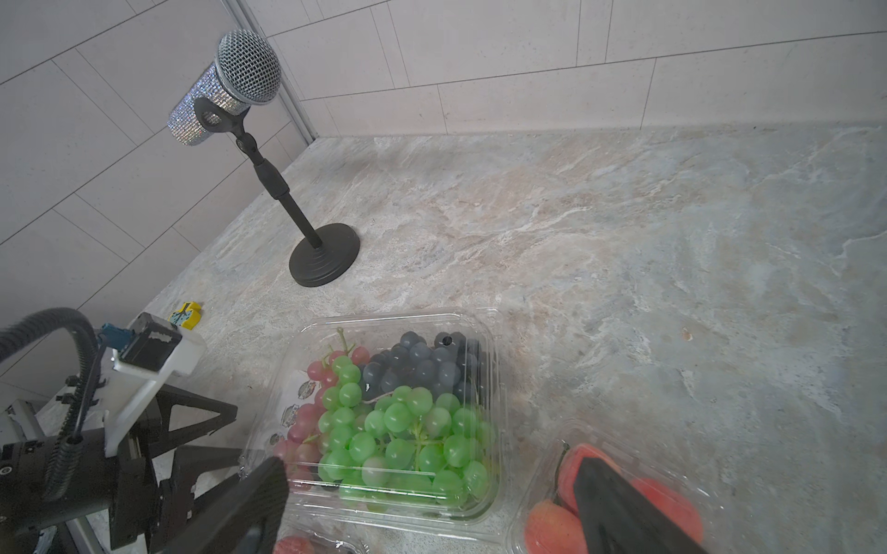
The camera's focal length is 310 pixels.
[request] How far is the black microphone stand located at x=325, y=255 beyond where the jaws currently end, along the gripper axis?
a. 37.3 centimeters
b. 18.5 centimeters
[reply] a
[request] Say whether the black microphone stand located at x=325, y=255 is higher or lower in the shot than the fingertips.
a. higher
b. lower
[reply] a
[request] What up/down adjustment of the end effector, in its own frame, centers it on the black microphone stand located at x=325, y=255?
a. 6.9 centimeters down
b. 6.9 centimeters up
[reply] a
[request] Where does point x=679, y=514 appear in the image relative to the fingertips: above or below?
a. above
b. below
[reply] b
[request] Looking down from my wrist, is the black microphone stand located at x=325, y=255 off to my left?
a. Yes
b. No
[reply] a
